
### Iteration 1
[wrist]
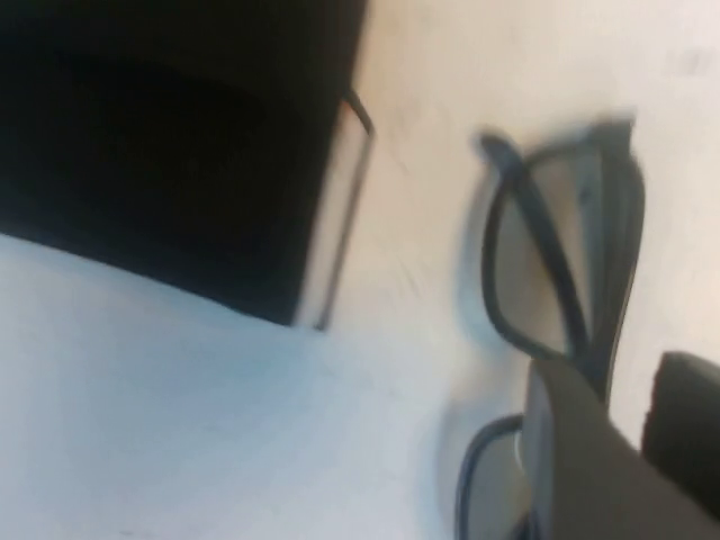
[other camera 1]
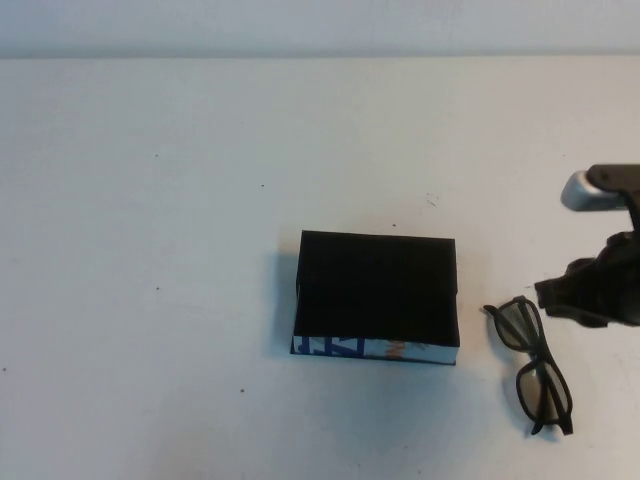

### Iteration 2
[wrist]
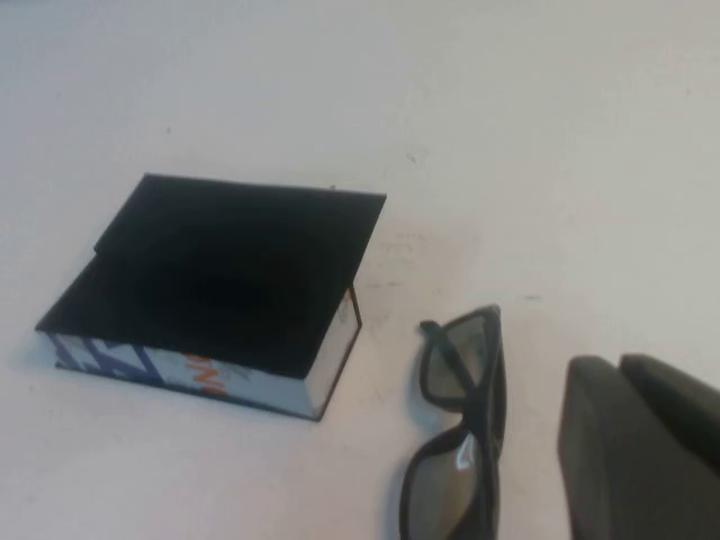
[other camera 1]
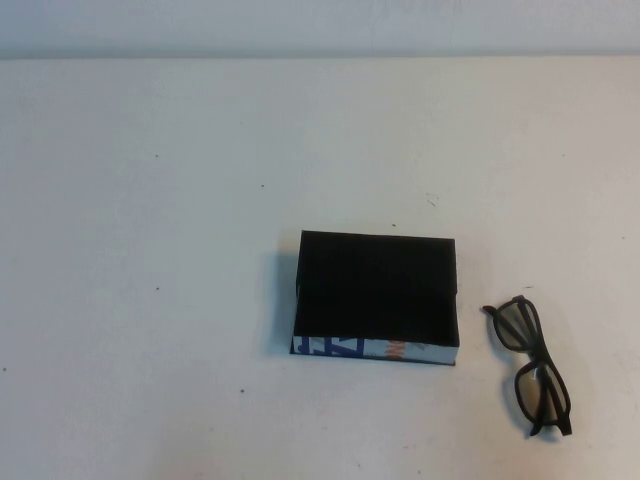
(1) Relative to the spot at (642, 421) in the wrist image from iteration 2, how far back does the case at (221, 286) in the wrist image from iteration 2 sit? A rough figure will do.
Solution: It's 11 inches deeper.
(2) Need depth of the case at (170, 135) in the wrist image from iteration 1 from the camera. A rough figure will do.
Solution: Roughly 8 inches.
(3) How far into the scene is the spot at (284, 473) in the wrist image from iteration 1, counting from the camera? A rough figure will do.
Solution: 9 inches.
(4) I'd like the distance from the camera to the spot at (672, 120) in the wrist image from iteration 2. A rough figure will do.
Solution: It's about 18 inches away.
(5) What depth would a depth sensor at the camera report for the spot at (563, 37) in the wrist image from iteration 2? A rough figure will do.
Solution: About 22 inches.
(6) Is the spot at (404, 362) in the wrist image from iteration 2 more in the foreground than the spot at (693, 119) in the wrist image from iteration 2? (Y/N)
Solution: Y
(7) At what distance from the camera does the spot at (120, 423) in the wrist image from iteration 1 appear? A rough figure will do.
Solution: Approximately 10 inches.
